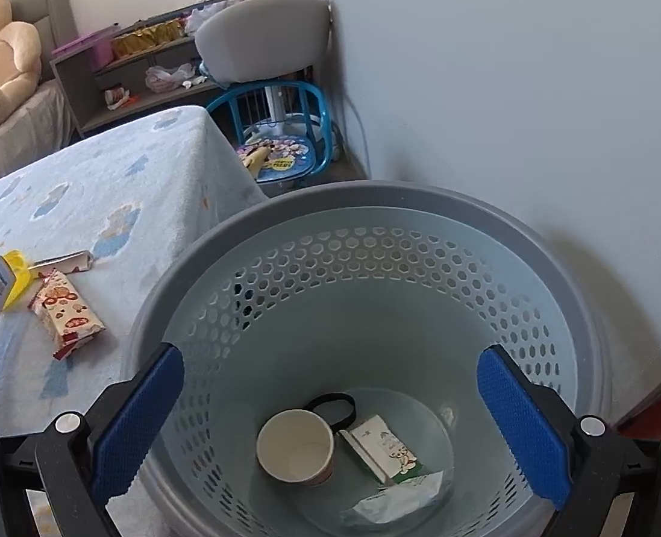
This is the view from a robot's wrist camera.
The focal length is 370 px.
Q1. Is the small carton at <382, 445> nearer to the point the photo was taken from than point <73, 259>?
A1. No

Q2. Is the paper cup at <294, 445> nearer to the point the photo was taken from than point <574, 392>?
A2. No

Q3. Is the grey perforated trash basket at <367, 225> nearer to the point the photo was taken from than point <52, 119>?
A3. Yes

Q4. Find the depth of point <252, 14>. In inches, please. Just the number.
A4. 28.4

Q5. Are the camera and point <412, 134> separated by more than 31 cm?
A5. Yes

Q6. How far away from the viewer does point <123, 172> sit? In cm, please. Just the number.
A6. 41.3

